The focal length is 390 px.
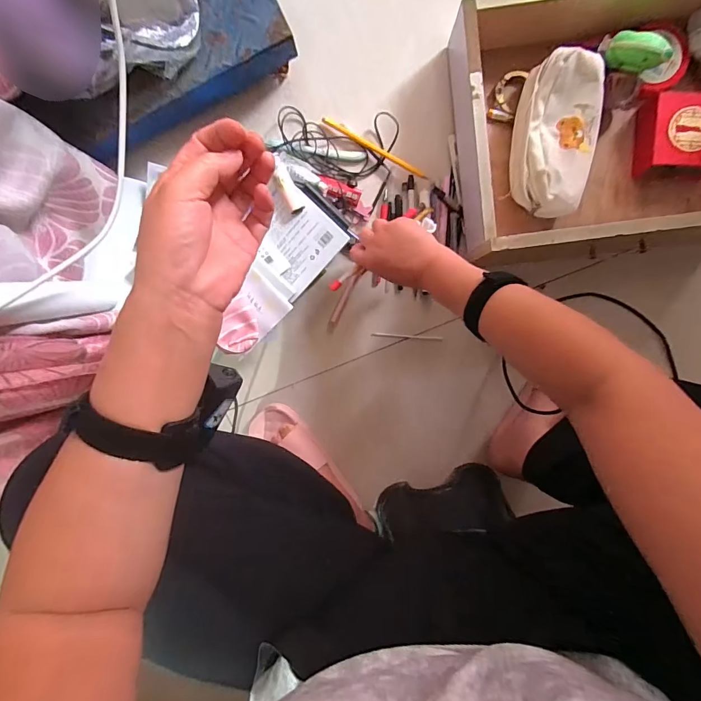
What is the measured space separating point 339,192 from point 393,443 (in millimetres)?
403

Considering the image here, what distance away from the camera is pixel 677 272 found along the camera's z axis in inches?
23.84

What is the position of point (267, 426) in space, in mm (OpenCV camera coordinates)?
(-133, 123, 627)

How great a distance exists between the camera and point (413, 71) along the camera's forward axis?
0.548 metres

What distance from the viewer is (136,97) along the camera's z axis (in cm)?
49.0

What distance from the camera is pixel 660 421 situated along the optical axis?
23.9 centimetres

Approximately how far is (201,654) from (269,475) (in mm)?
166

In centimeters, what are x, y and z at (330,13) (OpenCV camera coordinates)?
(-2.8, -46.4, 53.8)

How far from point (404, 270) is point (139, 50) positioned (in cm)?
38.5

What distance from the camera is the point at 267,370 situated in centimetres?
62.8

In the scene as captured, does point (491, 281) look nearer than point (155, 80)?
Yes

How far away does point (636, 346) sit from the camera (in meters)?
0.594

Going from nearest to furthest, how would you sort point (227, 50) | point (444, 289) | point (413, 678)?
point (413, 678) < point (444, 289) < point (227, 50)

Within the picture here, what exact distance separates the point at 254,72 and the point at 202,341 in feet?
1.457

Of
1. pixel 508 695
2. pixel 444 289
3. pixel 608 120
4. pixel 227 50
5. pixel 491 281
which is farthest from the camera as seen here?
pixel 608 120

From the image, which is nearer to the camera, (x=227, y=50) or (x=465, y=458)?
(x=227, y=50)

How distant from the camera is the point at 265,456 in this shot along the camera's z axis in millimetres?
458

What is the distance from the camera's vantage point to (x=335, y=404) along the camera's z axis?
0.642 metres

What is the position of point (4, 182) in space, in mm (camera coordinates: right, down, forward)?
(-373, -181, 420)

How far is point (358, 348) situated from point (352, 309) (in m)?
0.064

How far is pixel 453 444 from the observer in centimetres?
64.5

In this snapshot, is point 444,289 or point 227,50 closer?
point 444,289

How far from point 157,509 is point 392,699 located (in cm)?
18.5
